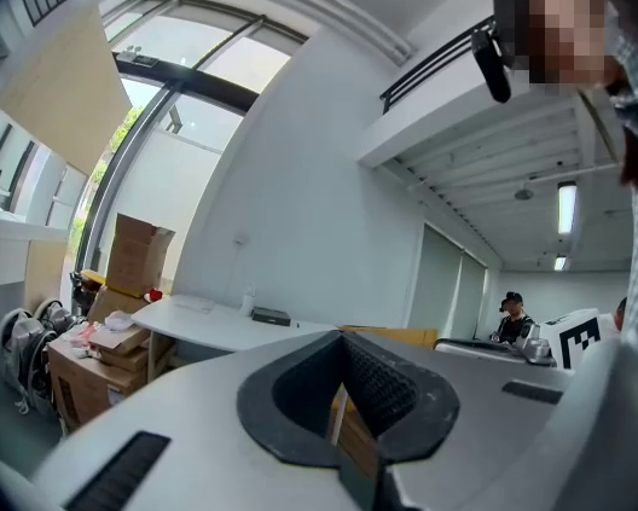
depth of pixel 460,116: 0.85 meters
depth to pixel 451,103: 0.80 meters
estimated depth of pixel 390,250: 1.90 meters
which farther pixel 410,290 or pixel 248,348: pixel 410,290
nearest pick (pixel 460,330, pixel 308,318): pixel 308,318
